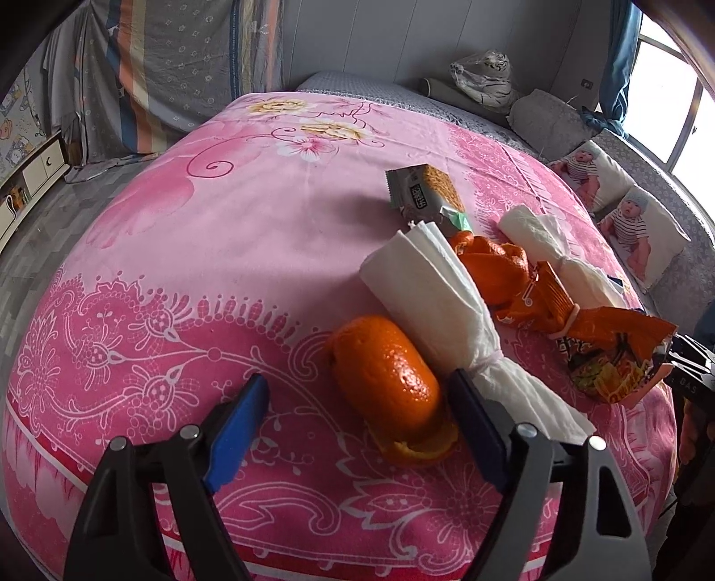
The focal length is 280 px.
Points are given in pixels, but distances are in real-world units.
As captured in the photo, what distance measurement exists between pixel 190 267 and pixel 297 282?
70mm

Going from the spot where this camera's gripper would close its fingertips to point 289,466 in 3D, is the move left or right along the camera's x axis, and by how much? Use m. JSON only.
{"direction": "left", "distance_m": 0.028}

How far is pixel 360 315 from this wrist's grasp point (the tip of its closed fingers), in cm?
3.5

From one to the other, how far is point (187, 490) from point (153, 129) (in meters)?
2.168

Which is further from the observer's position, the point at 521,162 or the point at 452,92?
the point at 452,92

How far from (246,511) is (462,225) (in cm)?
22.5

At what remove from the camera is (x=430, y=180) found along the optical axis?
0.188m

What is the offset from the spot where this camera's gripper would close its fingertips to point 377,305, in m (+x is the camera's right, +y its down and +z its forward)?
(0.012, -0.034, 0.026)

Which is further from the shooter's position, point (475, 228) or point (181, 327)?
point (475, 228)

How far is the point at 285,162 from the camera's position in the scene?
0.782 feet

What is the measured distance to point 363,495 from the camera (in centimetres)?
9.4

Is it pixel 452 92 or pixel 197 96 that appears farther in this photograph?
pixel 452 92

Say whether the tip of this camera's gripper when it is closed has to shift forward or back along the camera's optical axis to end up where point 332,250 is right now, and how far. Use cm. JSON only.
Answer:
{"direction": "forward", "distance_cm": 4.7}

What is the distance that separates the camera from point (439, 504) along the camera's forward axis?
0.092 m

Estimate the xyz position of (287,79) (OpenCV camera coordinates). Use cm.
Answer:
(-51.8, -166.0, 147.4)

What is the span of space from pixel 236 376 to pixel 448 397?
9.5 cm

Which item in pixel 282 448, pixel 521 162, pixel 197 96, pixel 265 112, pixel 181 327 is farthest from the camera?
pixel 197 96

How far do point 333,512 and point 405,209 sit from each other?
0.197 meters

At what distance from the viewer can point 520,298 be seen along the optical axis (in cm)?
15.0

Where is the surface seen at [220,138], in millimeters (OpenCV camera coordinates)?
(-167, -202, 260)

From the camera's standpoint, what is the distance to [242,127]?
28.6 cm

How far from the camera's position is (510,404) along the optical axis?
9.9 cm

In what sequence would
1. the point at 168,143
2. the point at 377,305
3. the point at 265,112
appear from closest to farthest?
the point at 377,305 → the point at 265,112 → the point at 168,143

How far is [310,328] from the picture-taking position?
140 millimetres

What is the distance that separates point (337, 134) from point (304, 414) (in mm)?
322

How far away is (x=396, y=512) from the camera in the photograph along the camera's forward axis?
0.291 feet

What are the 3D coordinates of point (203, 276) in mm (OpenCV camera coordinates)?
(-91, -16, 144)
